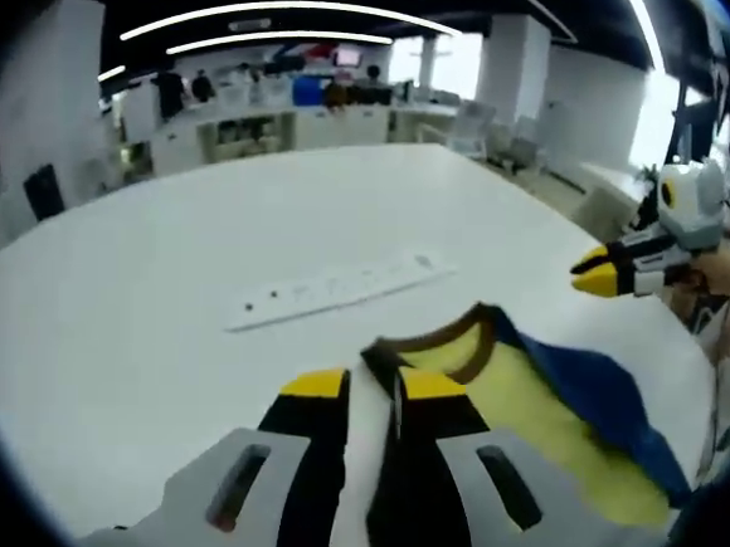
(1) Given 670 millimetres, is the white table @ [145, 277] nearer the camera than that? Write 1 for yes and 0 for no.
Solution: 1
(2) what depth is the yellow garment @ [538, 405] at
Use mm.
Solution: Approximately 197 millimetres.
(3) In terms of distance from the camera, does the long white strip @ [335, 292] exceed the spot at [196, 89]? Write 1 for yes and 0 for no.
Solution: 0
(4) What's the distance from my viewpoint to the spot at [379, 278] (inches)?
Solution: Approximately 13 inches.
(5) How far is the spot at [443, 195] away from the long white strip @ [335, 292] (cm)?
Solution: Approximately 37 centimetres.
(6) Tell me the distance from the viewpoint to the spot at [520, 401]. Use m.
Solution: Approximately 0.20 metres.
